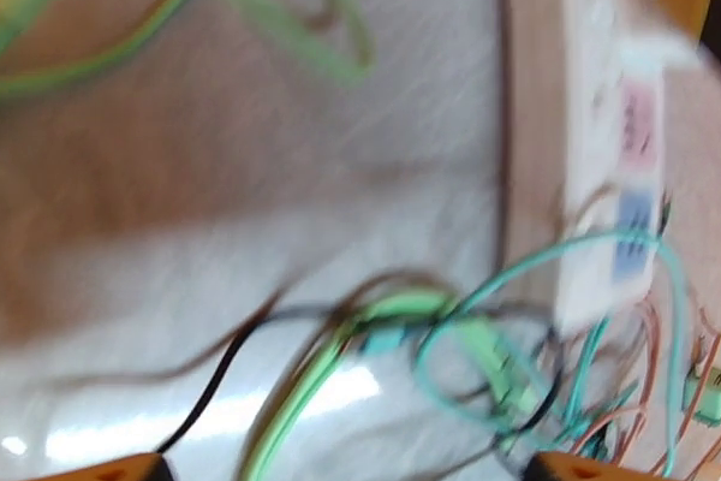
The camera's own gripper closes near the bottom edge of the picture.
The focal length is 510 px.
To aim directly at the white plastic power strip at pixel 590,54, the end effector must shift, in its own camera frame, up.
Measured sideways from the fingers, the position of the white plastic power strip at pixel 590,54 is three inches to the right.
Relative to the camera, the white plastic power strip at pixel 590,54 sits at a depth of six inches.
